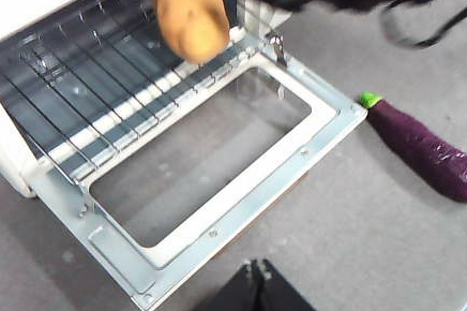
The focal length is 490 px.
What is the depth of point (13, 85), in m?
0.485
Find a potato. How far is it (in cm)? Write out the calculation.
Position in the image: (189, 2)
Endpoints: (160, 26), (224, 7)
Apparent size = sqrt((224 - 160)^2 + (26 - 7)^2) = 67 px
Physical size: about 5.9 cm
Depth = focal length * physical size / apparent size = 490 * 5.9 / 67 = 43.1 cm
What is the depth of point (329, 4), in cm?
38.2
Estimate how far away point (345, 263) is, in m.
0.463
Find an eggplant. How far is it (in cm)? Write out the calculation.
Position in the image: (446, 166)
Endpoints: (407, 164), (433, 133)
Apparent size = sqrt((433 - 407)^2 + (164 - 133)^2) = 40 px
Physical size: about 4.1 cm
Depth = focal length * physical size / apparent size = 490 * 4.1 / 40 = 50.2 cm
